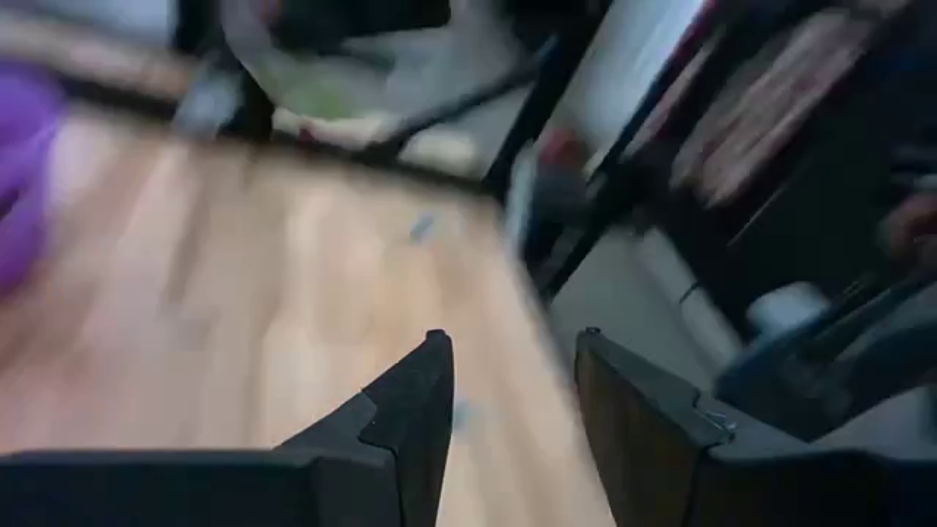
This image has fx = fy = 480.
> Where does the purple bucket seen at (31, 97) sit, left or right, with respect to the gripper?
left
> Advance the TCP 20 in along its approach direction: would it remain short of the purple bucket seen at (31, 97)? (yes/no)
no
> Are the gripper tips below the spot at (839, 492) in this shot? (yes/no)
no
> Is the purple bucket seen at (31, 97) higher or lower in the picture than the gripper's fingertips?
higher
